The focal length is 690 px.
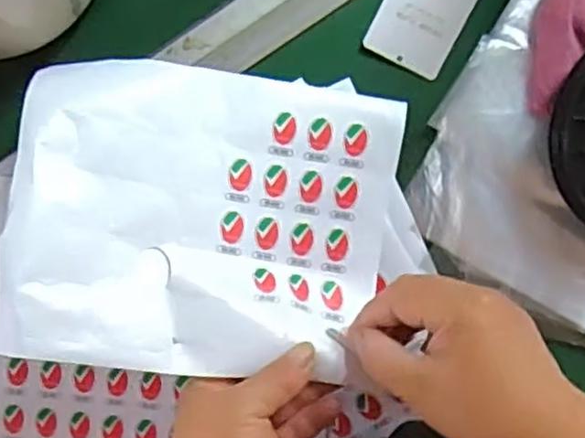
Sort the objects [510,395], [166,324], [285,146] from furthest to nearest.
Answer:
[285,146], [166,324], [510,395]

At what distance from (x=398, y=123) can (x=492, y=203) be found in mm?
74

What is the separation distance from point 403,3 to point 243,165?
0.138 meters

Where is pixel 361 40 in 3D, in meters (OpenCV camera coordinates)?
(0.041, -0.110, 0.435)

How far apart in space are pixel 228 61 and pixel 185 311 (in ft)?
0.518

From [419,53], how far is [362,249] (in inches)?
4.92

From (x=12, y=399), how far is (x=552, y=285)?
13.84 inches

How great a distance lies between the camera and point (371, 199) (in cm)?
44.0

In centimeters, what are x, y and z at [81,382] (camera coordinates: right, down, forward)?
(-13.8, 10.8, 43.9)

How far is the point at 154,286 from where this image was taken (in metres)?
0.393

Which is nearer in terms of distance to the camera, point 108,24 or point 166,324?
point 166,324

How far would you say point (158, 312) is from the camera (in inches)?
15.29

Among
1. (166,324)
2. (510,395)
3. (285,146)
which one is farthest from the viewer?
(285,146)

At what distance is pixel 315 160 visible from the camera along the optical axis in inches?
17.05

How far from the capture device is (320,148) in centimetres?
43.3

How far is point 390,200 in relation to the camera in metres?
0.442

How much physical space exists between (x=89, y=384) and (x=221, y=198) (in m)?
0.152

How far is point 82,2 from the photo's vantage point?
40.9 cm

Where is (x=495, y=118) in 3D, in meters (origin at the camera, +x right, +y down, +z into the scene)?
(0.119, -0.060, 0.428)

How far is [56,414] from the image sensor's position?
43.9 cm

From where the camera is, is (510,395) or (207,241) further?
(207,241)

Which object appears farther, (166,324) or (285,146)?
(285,146)

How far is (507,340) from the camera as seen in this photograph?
34.1 centimetres
